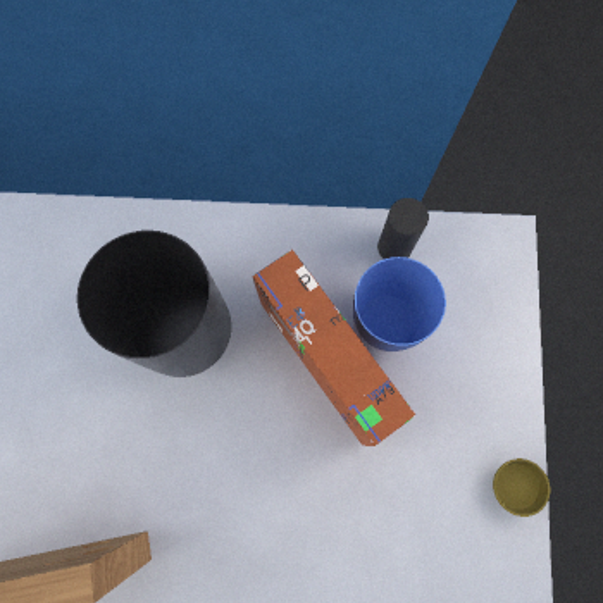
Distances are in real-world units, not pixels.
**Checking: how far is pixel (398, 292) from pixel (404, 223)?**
Roughly 86mm

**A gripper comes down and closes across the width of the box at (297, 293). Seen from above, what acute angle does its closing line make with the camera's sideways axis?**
Roughly 33 deg

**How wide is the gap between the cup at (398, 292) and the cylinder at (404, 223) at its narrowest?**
Roughly 25mm

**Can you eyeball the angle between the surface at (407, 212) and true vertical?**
Roughly 90 deg

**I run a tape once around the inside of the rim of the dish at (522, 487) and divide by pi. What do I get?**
Roughly 51mm

